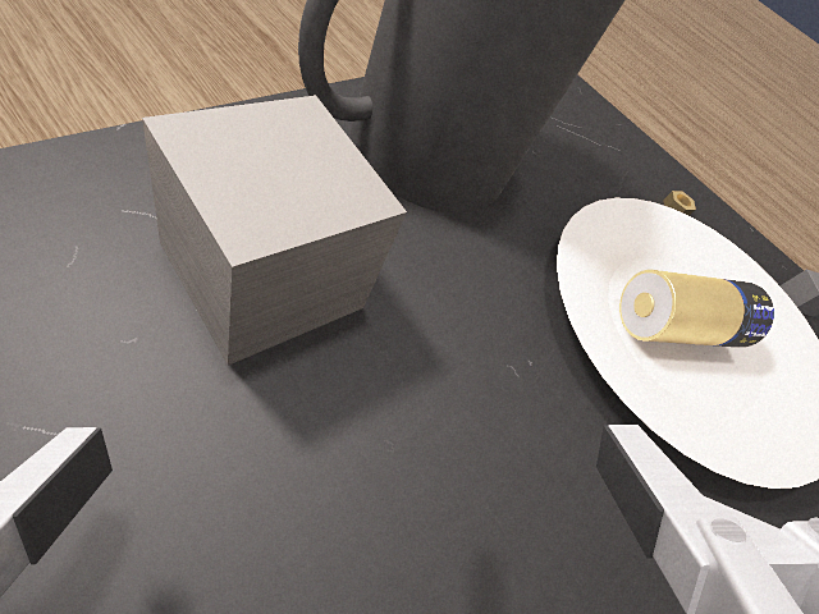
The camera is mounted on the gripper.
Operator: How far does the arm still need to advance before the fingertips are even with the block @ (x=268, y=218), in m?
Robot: Around 0.048 metres
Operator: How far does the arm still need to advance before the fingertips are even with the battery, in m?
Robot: Around 0.108 metres
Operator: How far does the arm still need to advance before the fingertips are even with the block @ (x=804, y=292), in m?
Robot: Around 0.185 metres
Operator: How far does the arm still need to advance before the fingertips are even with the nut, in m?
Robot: Around 0.222 metres
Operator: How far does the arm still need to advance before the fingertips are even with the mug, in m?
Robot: Around 0.123 metres
